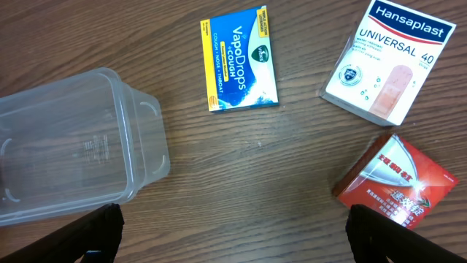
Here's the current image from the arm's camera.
### To drag the red box at 395,182 toward the middle of the image, which side of it do you hold, right or left?
Left.

### Would turning the camera left reduce the error in centring the red box at 395,182?
No.

